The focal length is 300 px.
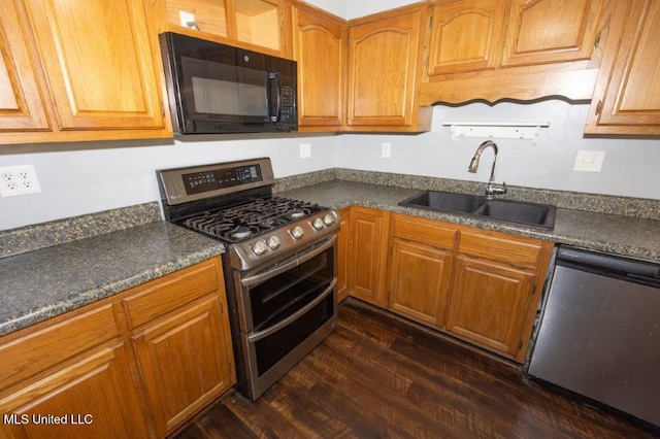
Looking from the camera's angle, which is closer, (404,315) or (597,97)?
(597,97)

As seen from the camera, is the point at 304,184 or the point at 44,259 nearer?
the point at 44,259

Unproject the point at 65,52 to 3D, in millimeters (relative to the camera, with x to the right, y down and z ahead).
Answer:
(-904, -573, 1016)

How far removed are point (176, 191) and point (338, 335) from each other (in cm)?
135

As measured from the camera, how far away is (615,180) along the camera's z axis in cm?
166

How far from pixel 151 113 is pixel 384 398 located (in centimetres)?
177

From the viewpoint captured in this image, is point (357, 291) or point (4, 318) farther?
point (357, 291)

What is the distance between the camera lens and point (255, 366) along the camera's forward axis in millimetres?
1465

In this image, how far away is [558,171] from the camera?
5.90ft

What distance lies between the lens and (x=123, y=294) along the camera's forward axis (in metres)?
1.03

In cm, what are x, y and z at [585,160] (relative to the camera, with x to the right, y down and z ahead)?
(147, -34, 171)

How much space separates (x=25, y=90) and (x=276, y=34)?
118 cm

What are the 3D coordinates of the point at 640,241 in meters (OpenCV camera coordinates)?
(1.37, 0.10, 1.31)

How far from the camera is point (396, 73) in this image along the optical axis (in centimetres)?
195

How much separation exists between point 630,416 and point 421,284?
1114 mm

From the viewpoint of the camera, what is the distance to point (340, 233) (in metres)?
2.05

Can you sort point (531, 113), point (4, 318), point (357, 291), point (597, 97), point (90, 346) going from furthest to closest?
point (357, 291)
point (531, 113)
point (597, 97)
point (90, 346)
point (4, 318)

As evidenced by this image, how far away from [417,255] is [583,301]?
82cm

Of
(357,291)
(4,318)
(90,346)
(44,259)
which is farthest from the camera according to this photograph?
(357,291)

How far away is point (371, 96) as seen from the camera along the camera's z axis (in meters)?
2.10

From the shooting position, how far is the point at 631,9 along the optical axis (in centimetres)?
128

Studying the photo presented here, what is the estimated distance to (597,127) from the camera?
1452 mm

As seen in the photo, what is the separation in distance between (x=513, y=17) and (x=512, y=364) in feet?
6.29
